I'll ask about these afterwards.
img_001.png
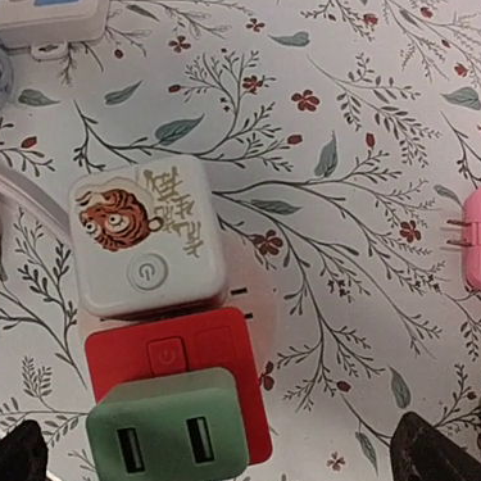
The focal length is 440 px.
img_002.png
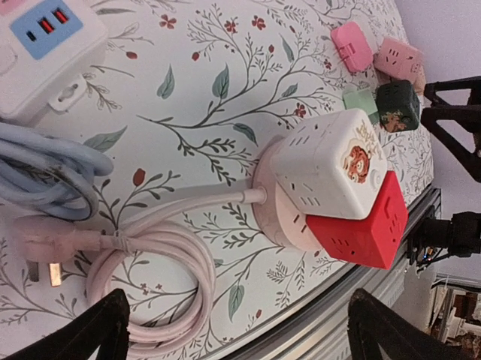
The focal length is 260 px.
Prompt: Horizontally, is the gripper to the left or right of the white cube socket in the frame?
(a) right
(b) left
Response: b

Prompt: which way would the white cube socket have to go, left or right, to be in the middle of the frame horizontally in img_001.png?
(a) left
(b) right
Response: b

